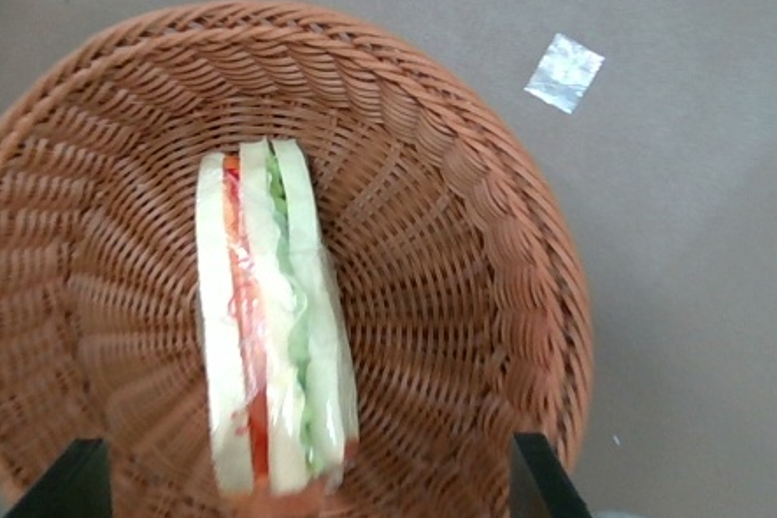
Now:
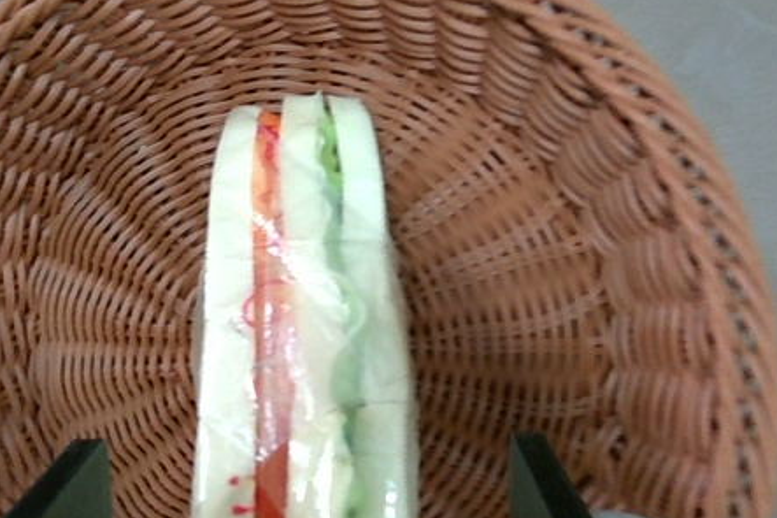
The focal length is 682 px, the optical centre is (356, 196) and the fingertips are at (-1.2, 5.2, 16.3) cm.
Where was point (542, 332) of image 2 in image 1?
[446, 290]
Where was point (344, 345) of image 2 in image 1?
[294, 323]
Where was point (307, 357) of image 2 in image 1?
[271, 333]
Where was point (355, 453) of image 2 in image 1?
[306, 390]
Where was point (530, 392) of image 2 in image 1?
[441, 333]
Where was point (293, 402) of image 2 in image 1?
[266, 364]
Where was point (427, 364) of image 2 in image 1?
[367, 321]
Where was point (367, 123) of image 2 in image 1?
[301, 159]
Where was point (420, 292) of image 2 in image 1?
[355, 272]
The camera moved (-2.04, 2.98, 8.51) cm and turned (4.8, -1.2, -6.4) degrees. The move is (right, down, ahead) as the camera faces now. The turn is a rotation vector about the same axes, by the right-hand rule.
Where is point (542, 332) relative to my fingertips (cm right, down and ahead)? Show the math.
In image 1: (446, 290)
Lens distortion: small
Without the rotation = (446, 290) rotated by (-4.8, 1.2, 6.4) degrees = (448, 360)
Parallax in x = 448 - 542 = -94 px
Pixels from centre = 448 - 356 = 92 px
Depth = (focal length × move right - pixels from centre × move ahead) / parallax = (682 × (-2.04) - 92 × 8.51) / (-94) = (-1391.28 - 782.92) / (-94) = -2174.2 / (-94) = 23.1 cm
Right of the camera = (x - centre x) × depth / focal length = (542 - 356) × 23.1 / 682 = 6.3 cm
Down from the camera = (y - centre y) × depth / focal length = (332 - 196) × 23.1 / 682 = 4.6 cm
From the fingertips = (right, down, depth) - fingertips = (6.3, 4.6, 23.1) - (-1.2, 5.2, 16.3) = (7.5, -0.6, 6.8) cm
If I closed now, would that point be between the fingertips? no
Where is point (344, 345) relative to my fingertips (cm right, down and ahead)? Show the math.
In image 1: (294, 323)
Lens distortion: small
Without the rotation = (294, 323) rotated by (-4.8, 1.2, 6.4) degrees = (290, 376)
Parallax in x = 290 - 344 = -54 px
Pixels from centre = 290 - 356 = -66 px
Depth = (focal length × move right - pixels from centre × move ahead) / parallax = (682 × (-2.04) - (-66) × 8.51) / (-54) = (-1391.28 - (-561.66)) / (-54) = -829.62 / (-54) = 15.4 cm
Right of the camera = (x - centre x) × depth / focal length = (344 - 356) × 15.4 / 682 = -0.3 cm
Down from the camera = (y - centre y) × depth / focal length = (345 - 196) × 15.4 / 682 = 3.4 cm
From the fingertips = (right, down, depth) - fingertips = (-0.3, 3.4, 15.4) - (-1.2, 5.2, 16.3) = (0.9, -1.8, -0.9) cm
If I closed now, would that point be between the fingertips? no
